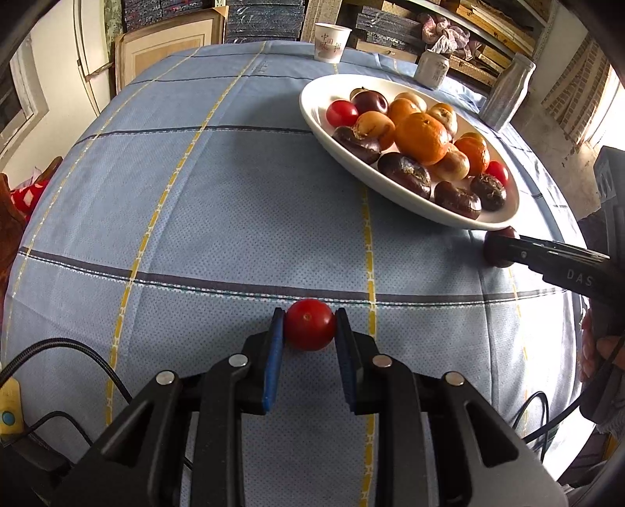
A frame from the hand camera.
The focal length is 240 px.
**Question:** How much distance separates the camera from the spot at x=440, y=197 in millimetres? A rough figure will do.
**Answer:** 159

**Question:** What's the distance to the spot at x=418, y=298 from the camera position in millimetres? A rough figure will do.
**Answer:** 149

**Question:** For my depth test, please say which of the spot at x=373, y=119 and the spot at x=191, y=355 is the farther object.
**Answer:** spot at x=373, y=119

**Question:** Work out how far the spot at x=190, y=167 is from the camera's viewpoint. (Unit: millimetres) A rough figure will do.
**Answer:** 177

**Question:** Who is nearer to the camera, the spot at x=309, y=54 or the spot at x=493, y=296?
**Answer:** spot at x=493, y=296

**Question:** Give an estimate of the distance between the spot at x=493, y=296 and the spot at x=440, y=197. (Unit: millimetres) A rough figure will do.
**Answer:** 97

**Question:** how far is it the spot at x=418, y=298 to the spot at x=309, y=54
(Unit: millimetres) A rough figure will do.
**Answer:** 520

